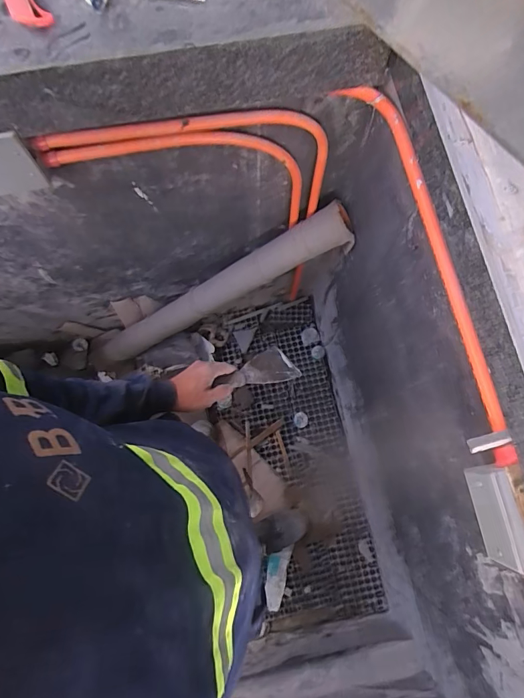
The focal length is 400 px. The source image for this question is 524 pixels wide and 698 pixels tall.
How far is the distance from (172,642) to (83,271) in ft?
3.476

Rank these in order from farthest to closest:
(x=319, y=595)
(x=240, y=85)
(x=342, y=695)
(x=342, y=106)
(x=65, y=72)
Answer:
(x=319, y=595)
(x=342, y=695)
(x=342, y=106)
(x=240, y=85)
(x=65, y=72)

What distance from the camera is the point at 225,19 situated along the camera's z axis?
22.02 inches

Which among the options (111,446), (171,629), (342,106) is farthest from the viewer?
(342,106)

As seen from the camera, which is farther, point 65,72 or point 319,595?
point 319,595

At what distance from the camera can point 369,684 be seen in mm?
1080

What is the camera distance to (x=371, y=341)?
1.045 m

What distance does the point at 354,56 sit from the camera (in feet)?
2.089

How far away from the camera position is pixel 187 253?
1.167m

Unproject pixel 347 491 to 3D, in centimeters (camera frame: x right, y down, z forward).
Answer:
(30.6, 51.0, 141.8)

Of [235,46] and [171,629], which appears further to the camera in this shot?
[235,46]

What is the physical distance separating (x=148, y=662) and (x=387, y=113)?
771 mm

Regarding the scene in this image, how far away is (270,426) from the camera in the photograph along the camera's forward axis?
1.550 meters

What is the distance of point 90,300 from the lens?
1291 millimetres

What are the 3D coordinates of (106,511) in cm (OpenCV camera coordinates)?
(-9.9, 10.4, 25.4)

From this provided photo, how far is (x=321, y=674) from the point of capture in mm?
1104

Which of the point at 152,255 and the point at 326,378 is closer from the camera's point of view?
the point at 152,255

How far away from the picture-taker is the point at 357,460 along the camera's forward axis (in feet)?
4.763

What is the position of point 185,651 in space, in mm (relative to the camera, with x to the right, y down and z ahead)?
(-46, 180, 234)

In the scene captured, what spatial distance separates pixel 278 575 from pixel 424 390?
3.260ft

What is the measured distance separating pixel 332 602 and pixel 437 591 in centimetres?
60.3

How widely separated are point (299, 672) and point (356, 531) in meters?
0.464

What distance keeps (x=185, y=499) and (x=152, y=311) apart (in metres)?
1.209
